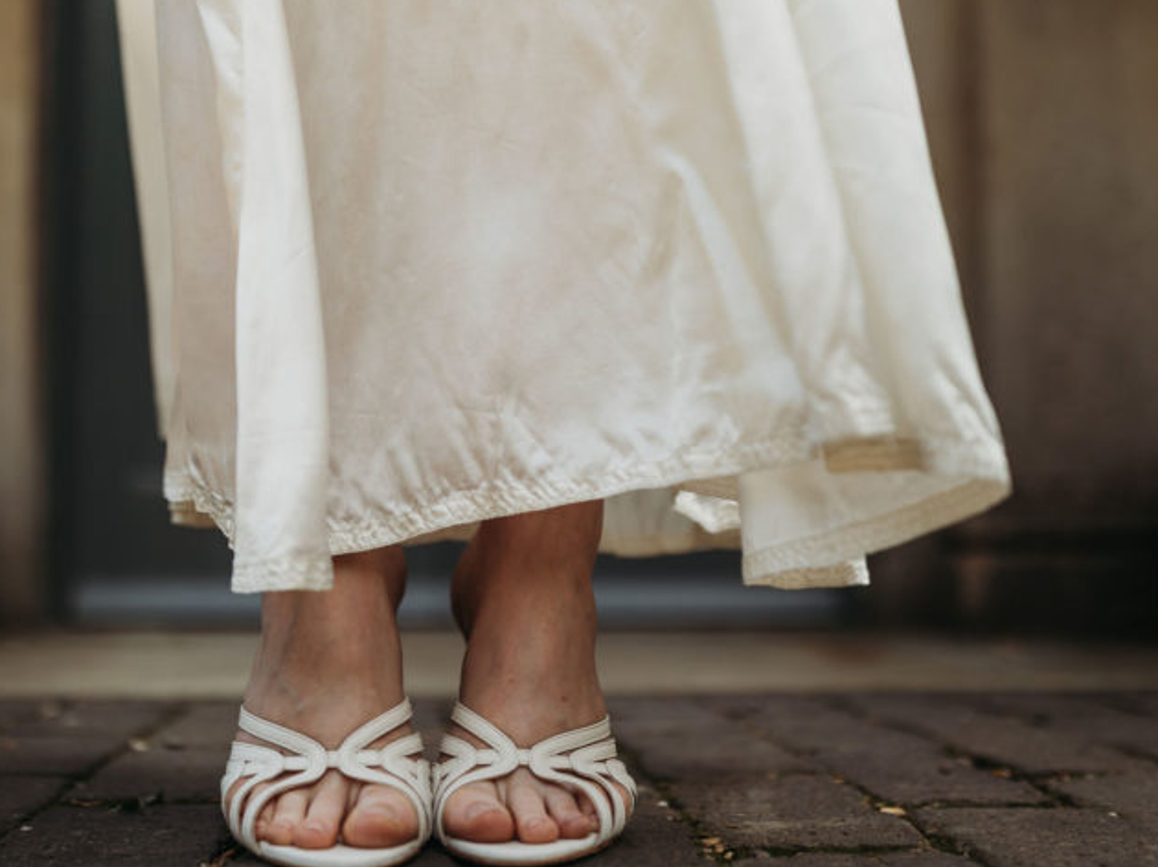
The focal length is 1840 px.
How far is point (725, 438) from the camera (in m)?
0.764
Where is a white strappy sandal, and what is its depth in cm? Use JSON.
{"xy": [309, 768], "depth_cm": 79.6}
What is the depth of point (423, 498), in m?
0.803
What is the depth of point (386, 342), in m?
0.808
